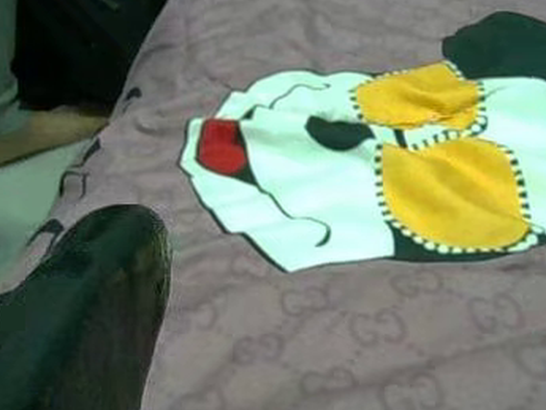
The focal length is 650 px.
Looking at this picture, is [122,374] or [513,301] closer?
[122,374]

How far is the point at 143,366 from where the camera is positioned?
9.5 centimetres

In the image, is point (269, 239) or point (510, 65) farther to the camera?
point (510, 65)

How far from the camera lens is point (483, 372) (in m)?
0.163

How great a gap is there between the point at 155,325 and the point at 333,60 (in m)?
0.288

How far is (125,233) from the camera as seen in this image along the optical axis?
0.091m

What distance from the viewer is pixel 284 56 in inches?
14.74

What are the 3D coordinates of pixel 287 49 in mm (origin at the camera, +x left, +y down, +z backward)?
(-9, -91, -379)

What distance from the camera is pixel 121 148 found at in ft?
1.073

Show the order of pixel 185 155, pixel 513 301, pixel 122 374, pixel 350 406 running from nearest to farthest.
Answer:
1. pixel 122 374
2. pixel 350 406
3. pixel 513 301
4. pixel 185 155

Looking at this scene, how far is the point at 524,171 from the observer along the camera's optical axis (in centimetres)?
27.4

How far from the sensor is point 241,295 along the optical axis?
215mm

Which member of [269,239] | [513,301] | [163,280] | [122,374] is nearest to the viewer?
[122,374]

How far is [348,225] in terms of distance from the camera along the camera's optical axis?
0.838 feet

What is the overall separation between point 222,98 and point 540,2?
223mm

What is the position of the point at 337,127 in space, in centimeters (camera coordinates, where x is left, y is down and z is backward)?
(-3.2, -3.8, -31.1)

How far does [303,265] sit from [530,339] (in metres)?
0.092

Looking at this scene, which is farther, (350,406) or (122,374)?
(350,406)

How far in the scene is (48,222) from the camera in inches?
12.05

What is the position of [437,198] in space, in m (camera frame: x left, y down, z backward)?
(-0.068, -0.003, -0.261)

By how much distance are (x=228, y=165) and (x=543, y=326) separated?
0.164 metres

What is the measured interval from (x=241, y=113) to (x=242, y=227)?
0.091 metres

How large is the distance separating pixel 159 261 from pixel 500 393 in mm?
102
